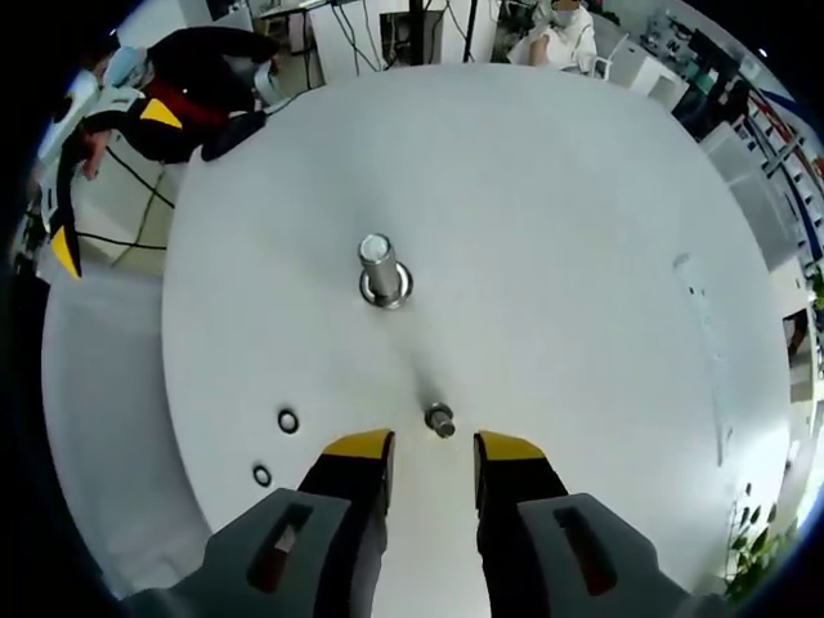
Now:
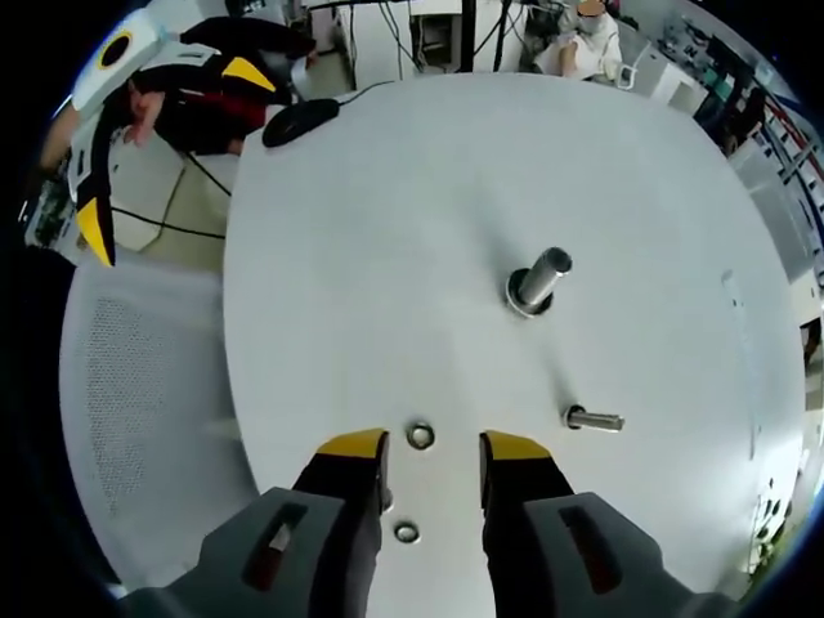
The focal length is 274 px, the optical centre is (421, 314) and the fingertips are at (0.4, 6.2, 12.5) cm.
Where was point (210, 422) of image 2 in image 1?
[152, 420]
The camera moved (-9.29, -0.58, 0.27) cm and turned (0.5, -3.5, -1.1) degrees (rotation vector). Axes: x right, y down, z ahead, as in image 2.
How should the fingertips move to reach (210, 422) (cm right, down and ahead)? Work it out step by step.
Match in image 1: (152, 420)
Lens distortion: too large to triangulate
Estimated depth: about 17.9 cm
Right of the camera: about -19.2 cm
Down from the camera: about 9.9 cm
Offset = (right, down, depth) - fingertips = (-19.2, 9.9, 17.9) - (0.4, 6.2, 12.5) = (-19.6, 3.7, 5.4) cm
Between the fingers? no
